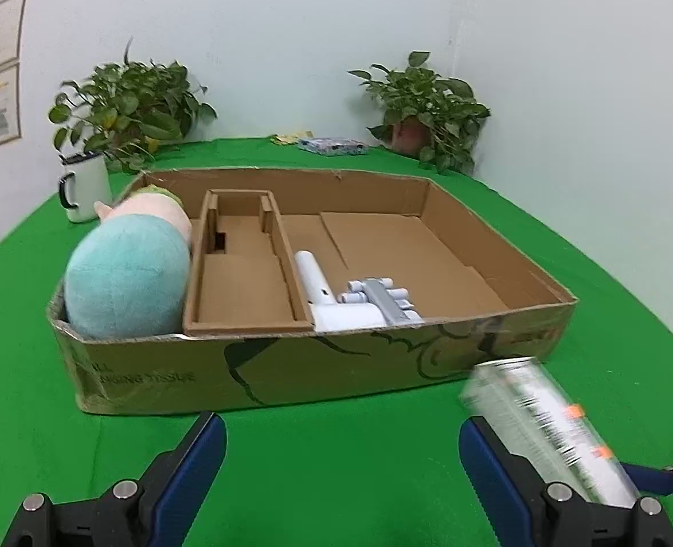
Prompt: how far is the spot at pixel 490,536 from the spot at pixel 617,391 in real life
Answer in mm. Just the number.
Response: 270

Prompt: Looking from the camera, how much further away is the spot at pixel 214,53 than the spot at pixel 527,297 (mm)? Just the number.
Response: 701

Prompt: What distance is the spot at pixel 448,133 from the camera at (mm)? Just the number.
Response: 1052

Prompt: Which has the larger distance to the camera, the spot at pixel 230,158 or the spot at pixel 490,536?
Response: spot at pixel 230,158

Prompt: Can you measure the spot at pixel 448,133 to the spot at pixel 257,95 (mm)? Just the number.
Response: 695

